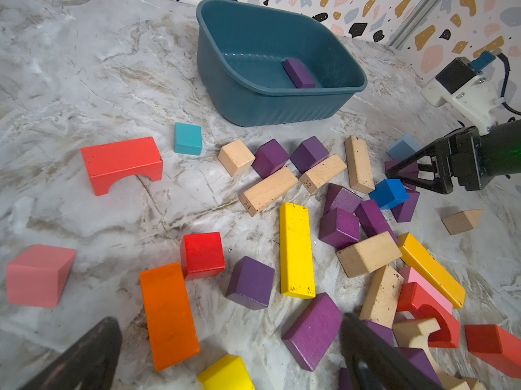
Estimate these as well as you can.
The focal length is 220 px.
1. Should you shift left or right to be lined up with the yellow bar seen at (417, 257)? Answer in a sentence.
I'm going with right.
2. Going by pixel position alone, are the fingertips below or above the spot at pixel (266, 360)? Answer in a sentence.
The fingertips appear above the spot at pixel (266, 360) in the picture.
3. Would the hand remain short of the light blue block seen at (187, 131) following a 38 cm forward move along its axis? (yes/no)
No
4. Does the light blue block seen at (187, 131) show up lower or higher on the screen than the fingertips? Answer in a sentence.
The light blue block seen at (187, 131) is higher in the photo.
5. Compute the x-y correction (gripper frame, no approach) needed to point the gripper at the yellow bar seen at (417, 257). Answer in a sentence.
It's 22.5 cm right and 9.0 cm down in the gripper's frame.
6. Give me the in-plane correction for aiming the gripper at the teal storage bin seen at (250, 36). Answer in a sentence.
Move 2.9 cm right and 14.5 cm up.
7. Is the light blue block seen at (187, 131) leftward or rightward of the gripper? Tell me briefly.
Left, as far as I can tell.
